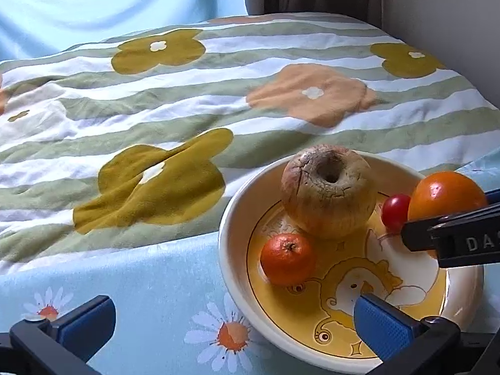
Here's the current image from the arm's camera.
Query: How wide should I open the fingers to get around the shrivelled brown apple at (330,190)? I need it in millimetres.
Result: About 70 mm
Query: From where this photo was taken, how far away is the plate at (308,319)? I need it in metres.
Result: About 0.243 m
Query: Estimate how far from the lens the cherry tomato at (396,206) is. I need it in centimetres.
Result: About 27.7 cm
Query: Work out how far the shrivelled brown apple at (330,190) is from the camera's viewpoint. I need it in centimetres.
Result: About 24.8 cm
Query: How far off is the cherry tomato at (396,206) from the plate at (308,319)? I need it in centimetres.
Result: About 11.6 cm
